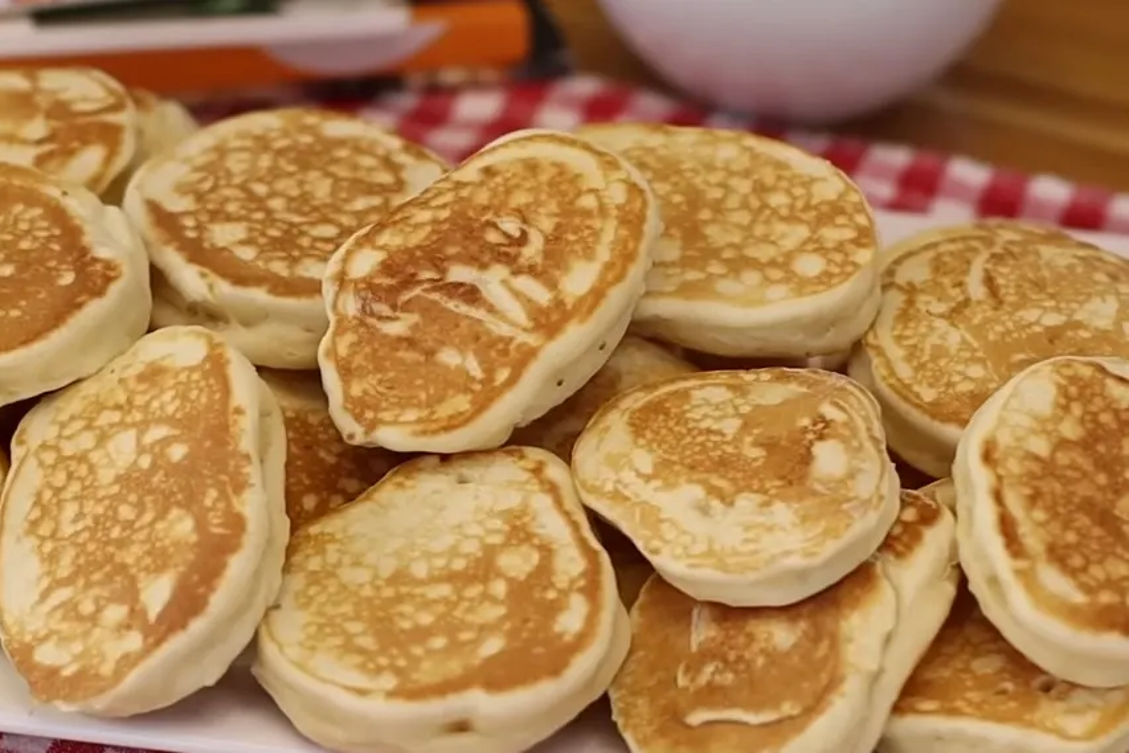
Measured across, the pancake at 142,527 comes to 8.2 centimeters.
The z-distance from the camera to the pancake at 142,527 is 48.3 centimeters.
